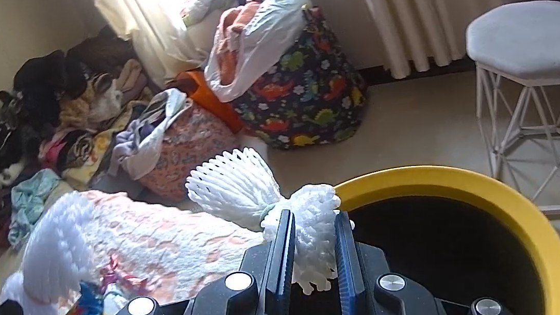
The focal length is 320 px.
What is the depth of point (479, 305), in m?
0.067
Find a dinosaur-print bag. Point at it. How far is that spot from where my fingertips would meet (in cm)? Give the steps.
Where the fingertips would meet: at (317, 230), depth ≈ 12.9 cm
Dinosaur-print bag: at (309, 99), depth ≈ 115.3 cm
Forward = object depth − fingertip depth = 115.3 − 12.9 = 102.4 cm
Right of the fingertips ≈ -1.9 cm
Down from the fingertips ≈ -19.8 cm
Total distance = √(forward² + right² + down²) = √(102.4² + (-1.9)² + (-19.8)²) = 104.3 cm
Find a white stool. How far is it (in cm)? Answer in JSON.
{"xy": [538, 45], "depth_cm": 45.9}
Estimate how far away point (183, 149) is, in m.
1.397
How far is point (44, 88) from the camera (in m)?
1.291
